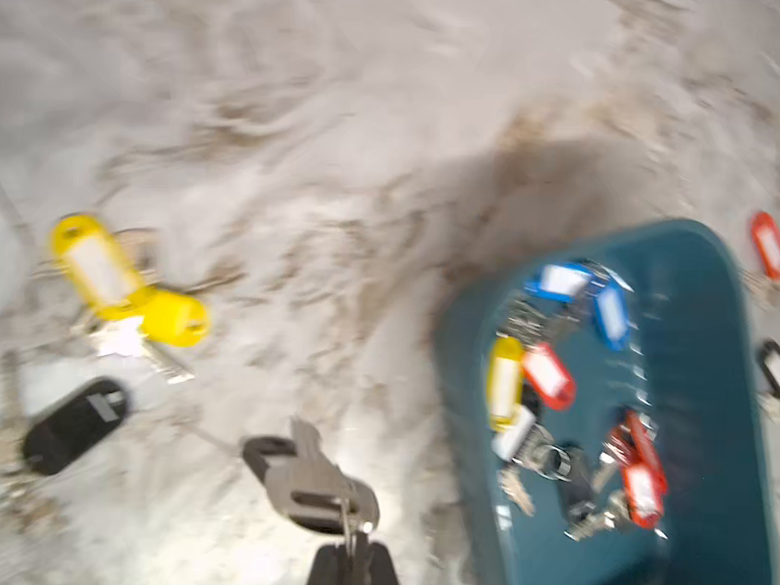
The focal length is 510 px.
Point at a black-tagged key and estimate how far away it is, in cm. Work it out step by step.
Position in the image: (74, 427)
Edges: (56, 402), (88, 450)
Apparent span = sqrt((88 - 56)^2 + (450 - 402)^2) = 58 px
Physical span ≈ 2.4 cm
Distance = focal length * physical span / apparent span = 510 * 2.4 / 58 = 21.1 cm
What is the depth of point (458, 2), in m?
0.28
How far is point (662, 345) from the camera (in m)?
0.31
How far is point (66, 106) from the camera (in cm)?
22.1
